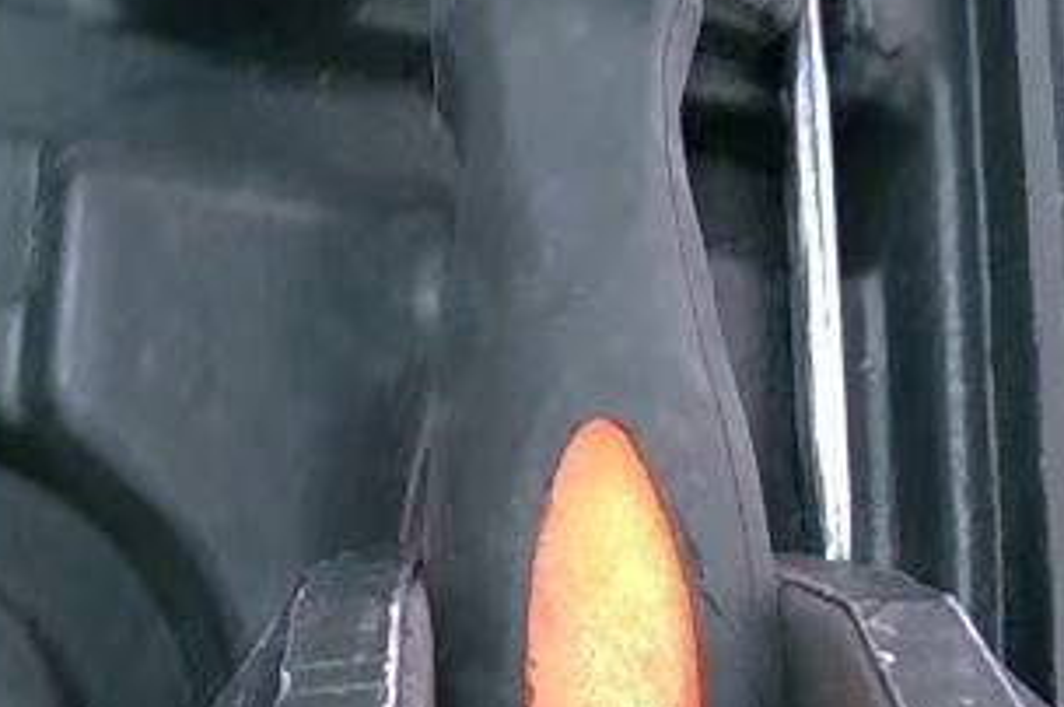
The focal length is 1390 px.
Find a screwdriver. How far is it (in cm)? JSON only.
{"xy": [600, 600], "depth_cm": 8.1}
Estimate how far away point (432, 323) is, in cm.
11.3
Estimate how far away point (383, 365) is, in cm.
11.1
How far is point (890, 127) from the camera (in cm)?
13.5
